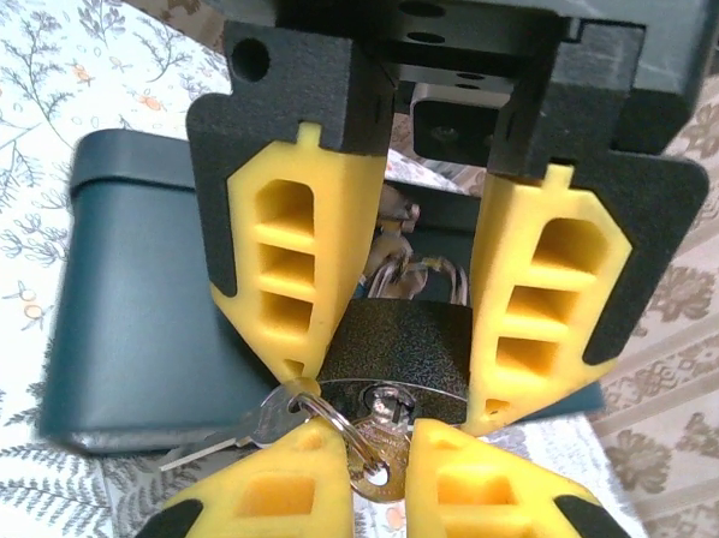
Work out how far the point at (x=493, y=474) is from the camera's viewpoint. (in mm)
71 mm

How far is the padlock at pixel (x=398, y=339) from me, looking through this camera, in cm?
9.8 cm

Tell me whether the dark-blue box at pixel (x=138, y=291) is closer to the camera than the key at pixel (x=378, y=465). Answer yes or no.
no

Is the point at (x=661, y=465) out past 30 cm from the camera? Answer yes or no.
yes

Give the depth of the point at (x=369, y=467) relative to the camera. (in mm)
87 mm

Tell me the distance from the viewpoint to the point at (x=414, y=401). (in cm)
9.3 cm

